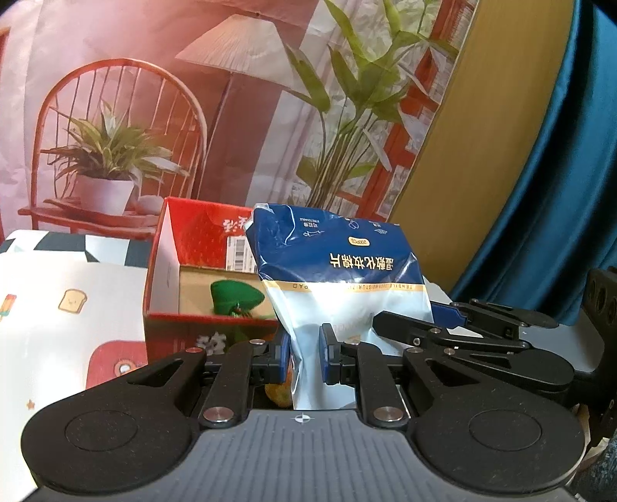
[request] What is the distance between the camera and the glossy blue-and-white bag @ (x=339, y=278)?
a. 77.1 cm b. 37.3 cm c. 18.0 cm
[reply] c.
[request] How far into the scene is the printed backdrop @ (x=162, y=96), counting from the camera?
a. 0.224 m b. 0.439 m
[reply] b.
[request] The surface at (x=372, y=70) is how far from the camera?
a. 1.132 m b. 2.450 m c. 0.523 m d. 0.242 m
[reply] c.
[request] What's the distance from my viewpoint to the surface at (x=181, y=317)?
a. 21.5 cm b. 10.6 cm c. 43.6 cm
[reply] a.
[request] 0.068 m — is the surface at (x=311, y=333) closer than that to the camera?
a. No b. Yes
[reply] a.
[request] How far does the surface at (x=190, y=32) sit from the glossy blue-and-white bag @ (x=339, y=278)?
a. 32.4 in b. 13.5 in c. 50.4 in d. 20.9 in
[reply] d.
